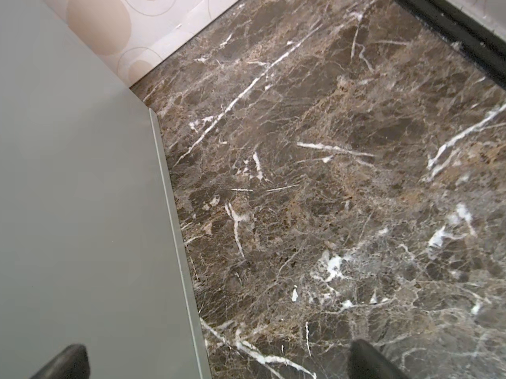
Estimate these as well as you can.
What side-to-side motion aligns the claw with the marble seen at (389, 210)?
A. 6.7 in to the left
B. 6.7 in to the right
B
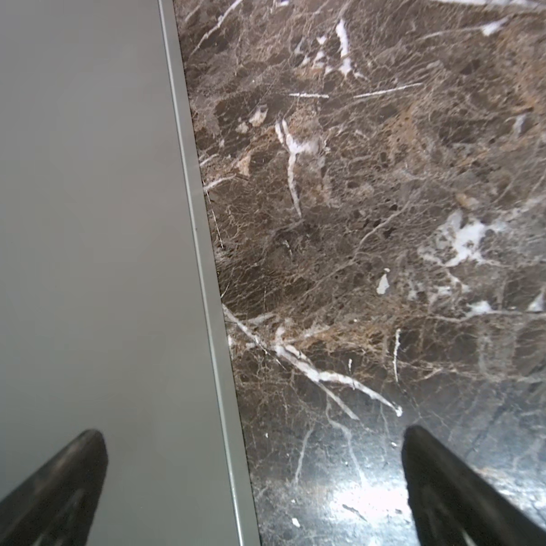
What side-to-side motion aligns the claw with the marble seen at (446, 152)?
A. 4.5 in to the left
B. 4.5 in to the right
B
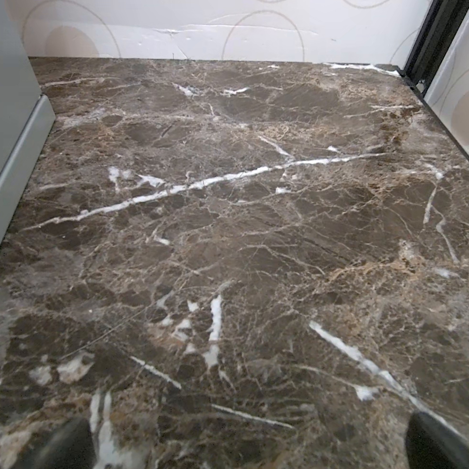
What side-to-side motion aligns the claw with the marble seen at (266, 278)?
0.5 in to the right
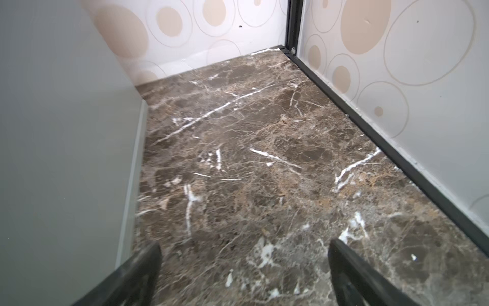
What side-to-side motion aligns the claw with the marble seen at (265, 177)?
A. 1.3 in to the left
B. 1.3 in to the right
B
